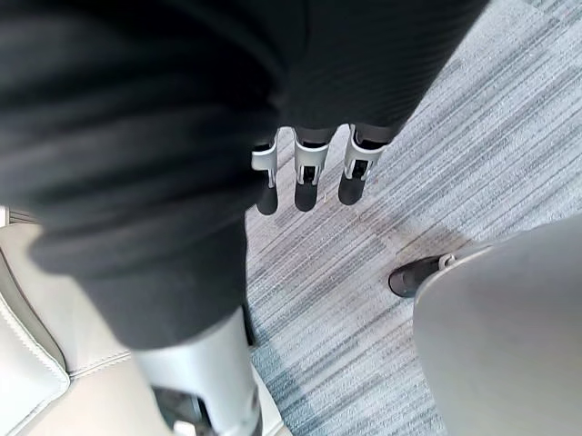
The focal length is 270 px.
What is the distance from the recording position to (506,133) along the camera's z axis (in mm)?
514

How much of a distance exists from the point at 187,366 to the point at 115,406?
0.373m

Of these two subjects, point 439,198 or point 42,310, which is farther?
point 439,198

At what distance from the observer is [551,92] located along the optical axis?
496 mm

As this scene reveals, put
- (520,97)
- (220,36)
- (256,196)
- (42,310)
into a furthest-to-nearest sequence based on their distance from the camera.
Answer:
(520,97), (42,310), (256,196), (220,36)

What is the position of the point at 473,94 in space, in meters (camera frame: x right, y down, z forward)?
(0.379, -0.271, 0.545)

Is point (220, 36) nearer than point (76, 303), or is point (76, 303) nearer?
point (220, 36)

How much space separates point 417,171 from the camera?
56.0cm

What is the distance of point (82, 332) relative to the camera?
1.179 feet

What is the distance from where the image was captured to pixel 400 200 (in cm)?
56.4

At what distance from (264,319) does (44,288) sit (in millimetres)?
411

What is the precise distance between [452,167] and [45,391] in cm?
71.5

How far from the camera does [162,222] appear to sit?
0.051 meters

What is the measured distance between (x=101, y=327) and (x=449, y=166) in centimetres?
65.5

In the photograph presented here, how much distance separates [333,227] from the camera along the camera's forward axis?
60.7 cm

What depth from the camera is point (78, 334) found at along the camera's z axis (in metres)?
0.356

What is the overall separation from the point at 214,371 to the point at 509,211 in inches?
23.97

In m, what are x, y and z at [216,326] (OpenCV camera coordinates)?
(-0.016, 0.024, 0.067)

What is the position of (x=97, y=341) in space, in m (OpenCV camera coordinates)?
(-0.247, 0.149, 0.367)

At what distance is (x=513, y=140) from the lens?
0.509m

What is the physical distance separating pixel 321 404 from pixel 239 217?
63.4 centimetres

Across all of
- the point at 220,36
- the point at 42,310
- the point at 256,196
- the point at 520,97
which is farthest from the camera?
the point at 520,97

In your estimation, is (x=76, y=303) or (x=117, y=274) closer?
(x=117, y=274)
